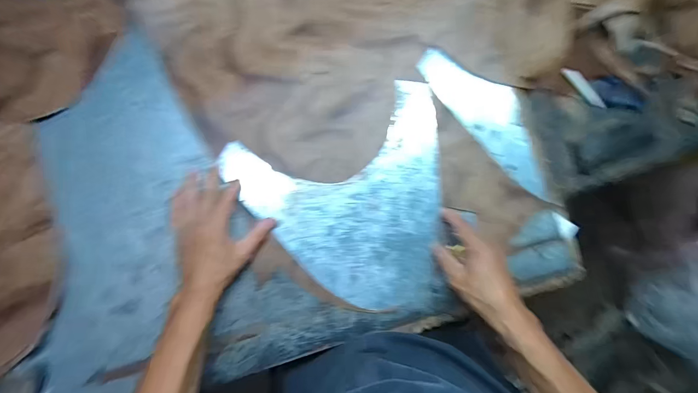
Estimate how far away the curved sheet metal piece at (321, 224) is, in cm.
45.2
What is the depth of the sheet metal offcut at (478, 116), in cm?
47.8
